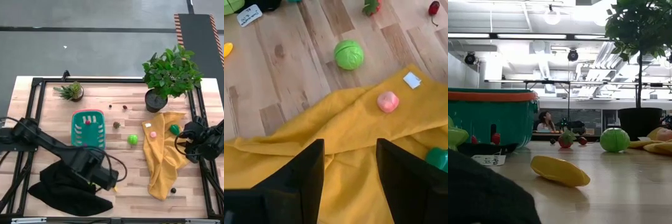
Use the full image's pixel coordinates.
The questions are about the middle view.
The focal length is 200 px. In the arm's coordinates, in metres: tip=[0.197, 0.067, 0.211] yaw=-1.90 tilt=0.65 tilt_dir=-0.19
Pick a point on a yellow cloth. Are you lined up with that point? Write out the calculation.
Yellow cloth: at (336, 137)
Going straight down, the gripper lands at: (354, 163)
Offset right in the image ≈ -0.027 m
Offset up in the image ≈ 0.038 m
Image right, in the arm's axes = (cos(yaw), sin(yaw)) = (cos(-1.90), sin(-1.90)) = (-0.323, -0.946)
Image up, in the arm's axes = (-sin(yaw), cos(yaw)) = (0.946, -0.323)
Move = offset right × image right + offset up × image up = -0.027 × (-0.323, -0.946) + 0.038 × (0.946, -0.323) = (0.045, 0.013) m
New position = tip + move = (0.197, 0.067) + (0.045, 0.013) = (0.242, 0.080) m
Distance to move = √(0.045² + 0.013²) = 0.047 m
Lined up (within 0.02 m)? 0.047 ≥ 0.02, so no
